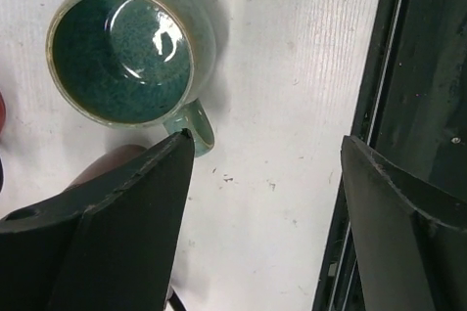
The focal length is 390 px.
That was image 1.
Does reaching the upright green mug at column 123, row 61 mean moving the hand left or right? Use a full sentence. To grasp the upright green mug at column 123, row 61, the jaws have to slide left.
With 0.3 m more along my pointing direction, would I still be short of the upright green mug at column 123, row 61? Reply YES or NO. NO
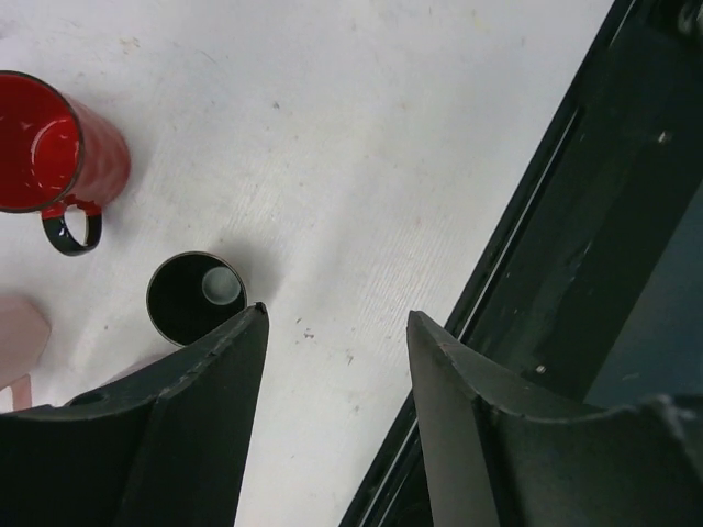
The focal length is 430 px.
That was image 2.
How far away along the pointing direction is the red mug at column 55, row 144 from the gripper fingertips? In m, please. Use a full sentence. In the pointing direction, the distance still to close between the jaws and the red mug at column 55, row 144 is 0.212 m.
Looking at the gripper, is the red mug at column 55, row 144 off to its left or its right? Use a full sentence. In the photo, the red mug at column 55, row 144 is found to the left of the gripper.
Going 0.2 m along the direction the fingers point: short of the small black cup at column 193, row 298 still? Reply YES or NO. NO
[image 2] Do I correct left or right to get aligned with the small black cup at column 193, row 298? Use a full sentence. Relative to the gripper, the small black cup at column 193, row 298 is on the left.
